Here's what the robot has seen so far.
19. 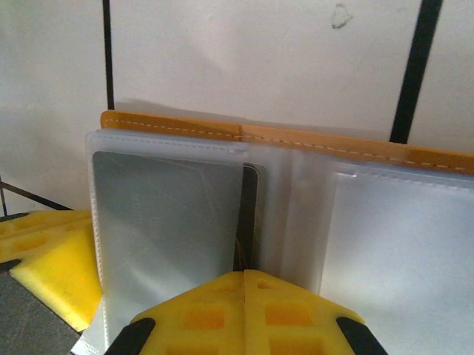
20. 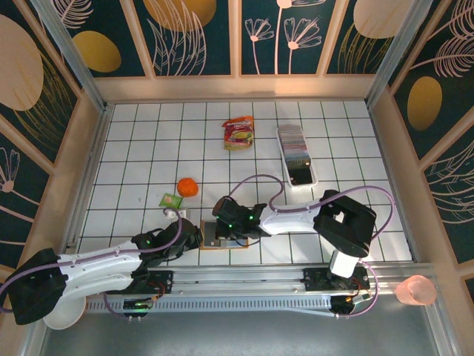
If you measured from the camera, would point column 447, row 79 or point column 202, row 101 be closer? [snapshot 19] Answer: Point column 447, row 79
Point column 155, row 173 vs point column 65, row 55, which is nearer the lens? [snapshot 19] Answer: Point column 155, row 173
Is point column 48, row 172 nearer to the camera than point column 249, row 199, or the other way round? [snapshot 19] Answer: Point column 249, row 199
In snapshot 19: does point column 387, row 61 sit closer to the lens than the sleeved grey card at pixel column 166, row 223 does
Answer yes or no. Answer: Yes
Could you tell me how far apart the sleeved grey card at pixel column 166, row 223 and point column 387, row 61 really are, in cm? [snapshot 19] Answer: 7.5cm
